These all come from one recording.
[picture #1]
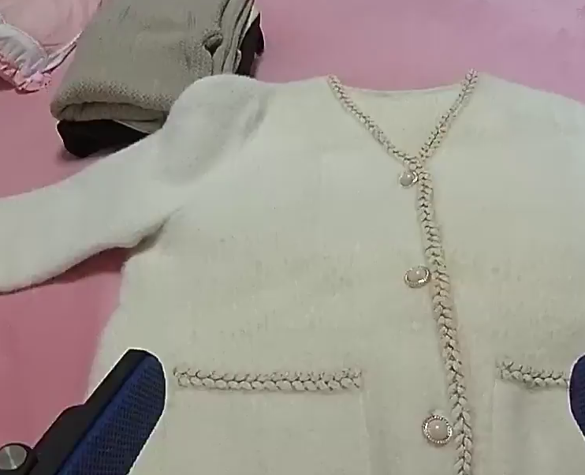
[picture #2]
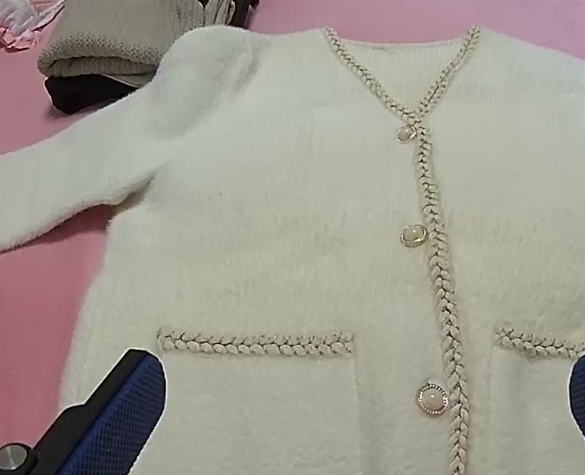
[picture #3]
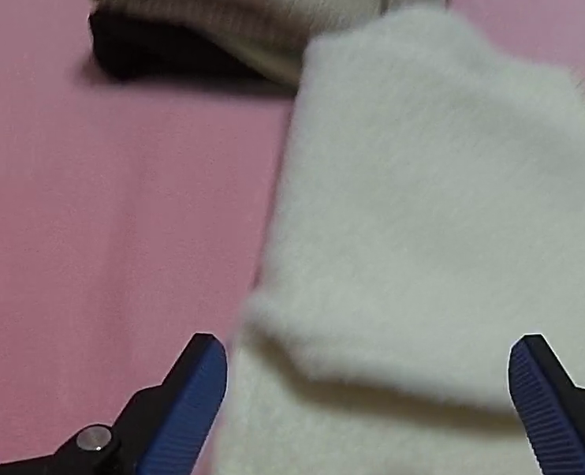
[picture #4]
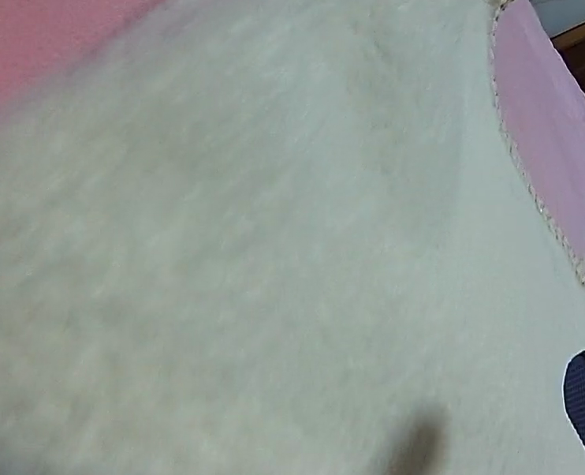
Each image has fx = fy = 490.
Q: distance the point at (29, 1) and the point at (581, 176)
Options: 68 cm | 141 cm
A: 68 cm
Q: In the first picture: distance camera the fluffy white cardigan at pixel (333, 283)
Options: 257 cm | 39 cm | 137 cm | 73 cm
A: 39 cm
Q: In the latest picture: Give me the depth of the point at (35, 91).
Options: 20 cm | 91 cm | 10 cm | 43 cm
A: 10 cm
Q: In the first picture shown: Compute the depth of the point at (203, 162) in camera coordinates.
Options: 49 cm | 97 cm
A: 49 cm
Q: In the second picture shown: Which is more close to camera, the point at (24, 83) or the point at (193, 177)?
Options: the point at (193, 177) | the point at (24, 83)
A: the point at (193, 177)
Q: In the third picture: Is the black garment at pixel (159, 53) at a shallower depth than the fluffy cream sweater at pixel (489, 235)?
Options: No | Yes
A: No
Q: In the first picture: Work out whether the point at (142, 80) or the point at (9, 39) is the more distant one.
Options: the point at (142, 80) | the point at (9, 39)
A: the point at (9, 39)
